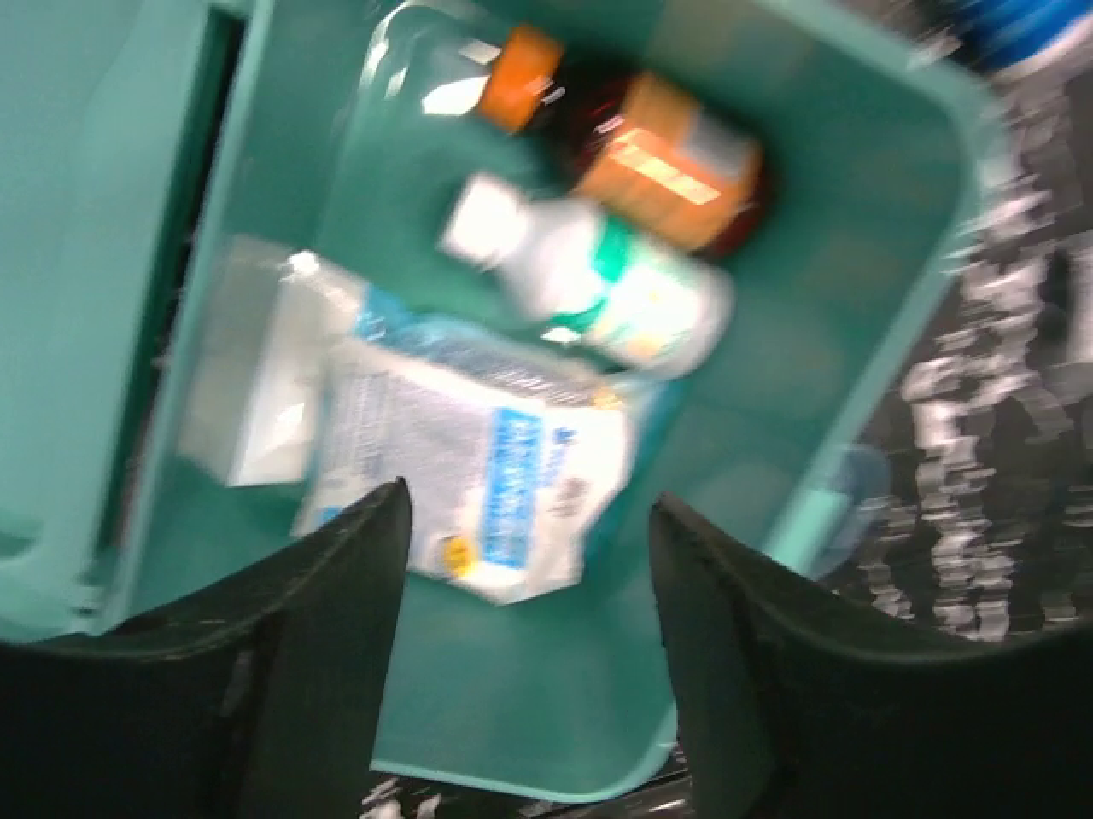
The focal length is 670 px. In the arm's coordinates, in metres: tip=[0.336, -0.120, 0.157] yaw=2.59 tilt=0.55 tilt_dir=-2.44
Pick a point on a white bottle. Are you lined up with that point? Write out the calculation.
White bottle: pixel (578, 272)
Spot straight below the gripper: (483, 381)
Gap right in the picture ≈ 0.031 m
Gap up in the picture ≈ 0.037 m
Picture right, in the arm's axes = (cos(yaw), sin(yaw)) = (cos(2.59), sin(2.59)) = (-0.852, 0.524)
Picture up, in the arm's axes = (-sin(yaw), cos(yaw)) = (-0.524, -0.852)
Move = gap right × picture right + gap up × picture up = 0.031 × (-0.852, 0.524) + 0.037 × (-0.524, -0.852) = (-0.046, -0.015) m
New position = tip + move = (0.336, -0.120) + (-0.046, -0.015) = (0.290, -0.135) m
Distance to move = √((-0.046)² + (-0.015)²) = 0.048 m
Lined up (within 0.02 m)? 0.048 ≥ 0.02, so no
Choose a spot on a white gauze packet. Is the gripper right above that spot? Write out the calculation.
White gauze packet: pixel (509, 476)
Spot straight below the gripper: (483, 381)
Gap right in the picture ≈ 0.009 m
Gap up in the picture ≈ -0.036 m
Picture right, in the arm's axes = (cos(yaw), sin(yaw)) = (cos(2.59), sin(2.59)) = (-0.852, 0.524)
Picture up, in the arm's axes = (-sin(yaw), cos(yaw)) = (-0.524, -0.852)
Move = gap right × picture right + gap up × picture up = 0.009 × (-0.852, 0.524) + (-0.036) × (-0.524, -0.852) = (0.011, 0.035) m
New position = tip + move = (0.336, -0.120) + (0.011, 0.035) = (0.347, -0.085) m
Distance to move = √(0.011² + 0.035²) = 0.037 m
Lined up (within 0.02 m)? 0.037 ≥ 0.02, so no
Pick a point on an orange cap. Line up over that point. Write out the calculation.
Orange cap: pixel (525, 67)
Spot straight below the gripper: (483, 381)
Gap right in the picture ≈ 0.016 m
Gap up in the picture ≈ 0.099 m
Picture right, in the arm's axes = (cos(yaw), sin(yaw)) = (cos(2.59), sin(2.59)) = (-0.852, 0.524)
Picture up, in the arm's axes = (-sin(yaw), cos(yaw)) = (-0.524, -0.852)
Move = gap right × picture right + gap up × picture up = 0.016 × (-0.852, 0.524) + 0.099 × (-0.524, -0.852) = (-0.066, -0.076) m
New position = tip + move = (0.336, -0.120) + (-0.066, -0.076) = (0.270, -0.196) m
Distance to move = √((-0.066)² + (-0.076)²) = 0.101 m
Lined up already (within 0.02 m)? 0.101 ≥ 0.02, so no
